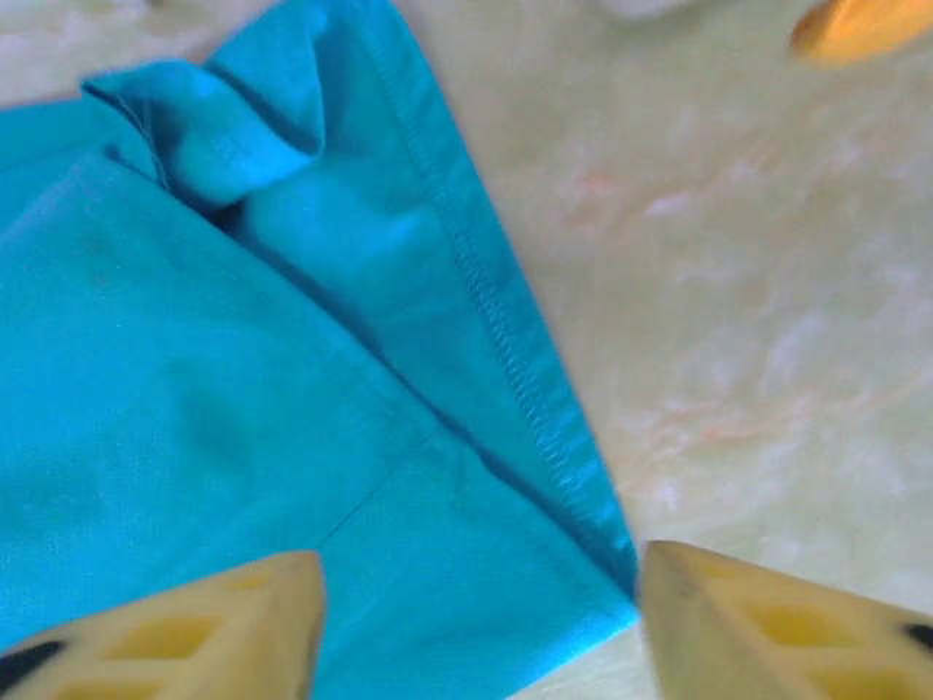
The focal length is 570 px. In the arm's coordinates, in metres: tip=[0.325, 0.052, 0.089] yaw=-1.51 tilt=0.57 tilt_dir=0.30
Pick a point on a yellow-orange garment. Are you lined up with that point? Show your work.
Yellow-orange garment: pixel (840, 32)
Spot straight below the gripper: (520, 504)
Gap right in the image ≈ 0.060 m
Gap up in the image ≈ 0.082 m
Image right, in the arm's axes = (cos(yaw), sin(yaw)) = (cos(-1.51), sin(-1.51)) = (0.061, -0.998)
Image up, in the arm's axes = (-sin(yaw), cos(yaw)) = (0.998, 0.061)
Move = gap right · image right + gap up · image up = 0.060 · (0.061, -0.998) + 0.082 · (0.998, 0.061) = (0.085, -0.055) m
Goal = tip + move = (0.325, 0.052) + (0.085, -0.055) = (0.410, -0.003) m
Length of the move = √(0.085² + (-0.055)²) = 0.101 m
Lined up (within 0.02 m)? 0.101 ≥ 0.02, so no
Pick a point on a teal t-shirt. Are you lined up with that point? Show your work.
Teal t-shirt: pixel (277, 343)
Spot straight below the gripper: (520, 504)
Gap right in the image ≈ -0.073 m
Gap up in the image ≈ 0.051 m
Image right, in the arm's axes = (cos(yaw), sin(yaw)) = (cos(-1.51), sin(-1.51)) = (0.061, -0.998)
Image up, in the arm's axes = (-sin(yaw), cos(yaw)) = (0.998, 0.061)
Move = gap right · image right + gap up · image up = -0.073 · (0.061, -0.998) + 0.051 · (0.998, 0.061) = (0.046, 0.076) m
Goal = tip + move = (0.325, 0.052) + (0.046, 0.076) = (0.371, 0.128) m
Length of the move = √(0.046² + 0.076²) = 0.089 m
Lined up (within 0.02 m)? 0.089 ≥ 0.02, so no
